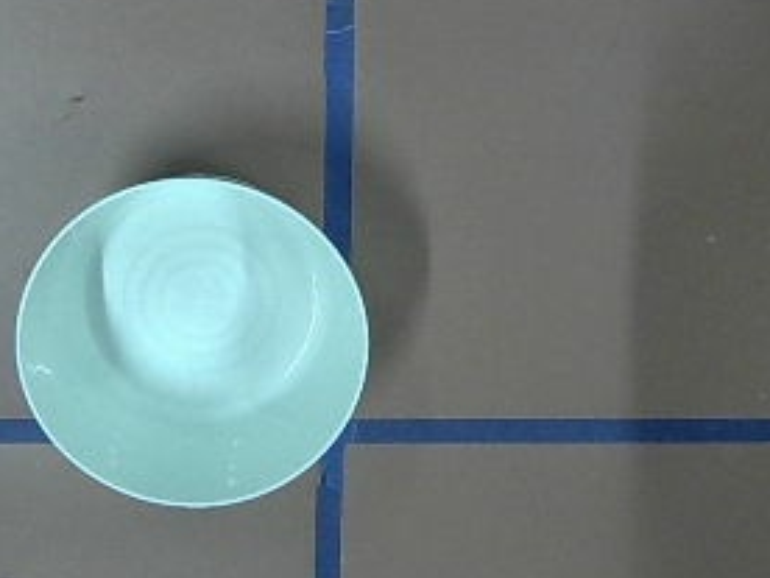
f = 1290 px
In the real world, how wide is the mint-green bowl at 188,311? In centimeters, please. 12
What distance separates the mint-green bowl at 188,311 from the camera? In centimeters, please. 48
